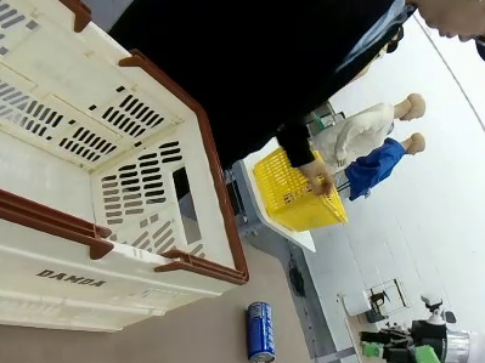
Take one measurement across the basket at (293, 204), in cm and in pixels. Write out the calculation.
Real size ≈ 32.7 cm
Edge pixels: (255, 167), (329, 223)
Apparent size = √((329 − 255)² + (223 − 167)²) = 93 px
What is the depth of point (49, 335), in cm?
44.4
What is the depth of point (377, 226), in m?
4.588
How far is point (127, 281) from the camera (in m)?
0.376
